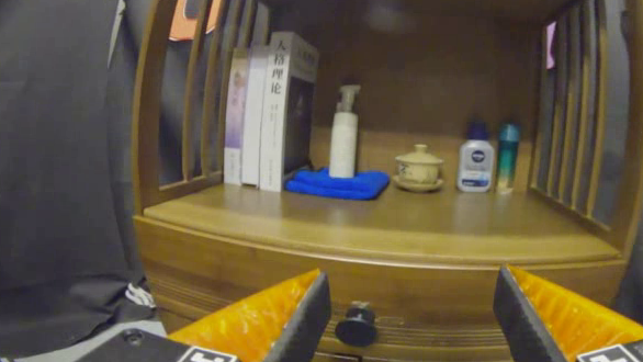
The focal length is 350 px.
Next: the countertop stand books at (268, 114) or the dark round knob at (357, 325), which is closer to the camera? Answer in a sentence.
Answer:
From the camera's viewpoint, the closer of the countertop stand books at (268, 114) and the dark round knob at (357, 325) is the dark round knob.
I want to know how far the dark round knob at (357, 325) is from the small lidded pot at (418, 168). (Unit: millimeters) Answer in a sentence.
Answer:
The segment joining the dark round knob at (357, 325) and the small lidded pot at (418, 168) has a length of 338 millimetres.
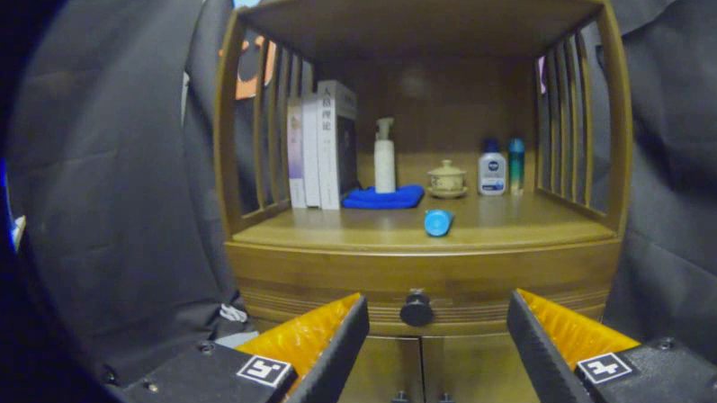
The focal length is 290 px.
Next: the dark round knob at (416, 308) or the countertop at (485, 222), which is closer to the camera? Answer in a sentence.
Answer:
From the camera's viewpoint, the closer of the dark round knob at (416, 308) and the countertop at (485, 222) is the dark round knob.
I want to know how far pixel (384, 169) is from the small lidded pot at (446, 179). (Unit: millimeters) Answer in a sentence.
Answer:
The segment joining pixel (384, 169) and the small lidded pot at (446, 179) has a length of 136 millimetres.
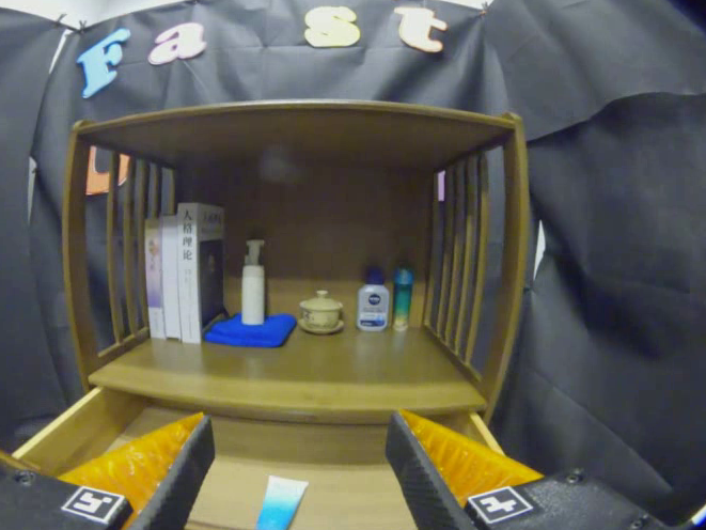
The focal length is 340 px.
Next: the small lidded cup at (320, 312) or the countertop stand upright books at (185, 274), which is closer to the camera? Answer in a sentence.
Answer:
From the camera's viewpoint, the closer of the small lidded cup at (320, 312) and the countertop stand upright books at (185, 274) is the countertop stand upright books.
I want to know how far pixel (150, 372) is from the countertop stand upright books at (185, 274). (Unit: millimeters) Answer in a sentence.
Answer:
The segment joining pixel (150, 372) and the countertop stand upright books at (185, 274) has a length of 202 millimetres.
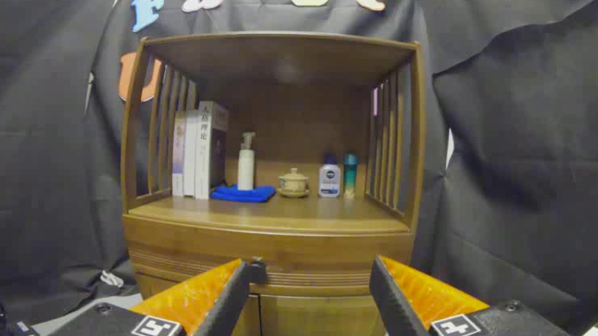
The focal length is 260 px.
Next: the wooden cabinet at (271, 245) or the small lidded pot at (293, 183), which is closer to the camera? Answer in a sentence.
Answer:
From the camera's viewpoint, the closer of the wooden cabinet at (271, 245) and the small lidded pot at (293, 183) is the wooden cabinet.
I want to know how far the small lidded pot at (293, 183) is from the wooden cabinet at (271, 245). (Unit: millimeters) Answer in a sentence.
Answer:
The segment joining the small lidded pot at (293, 183) and the wooden cabinet at (271, 245) has a length of 297 millimetres.
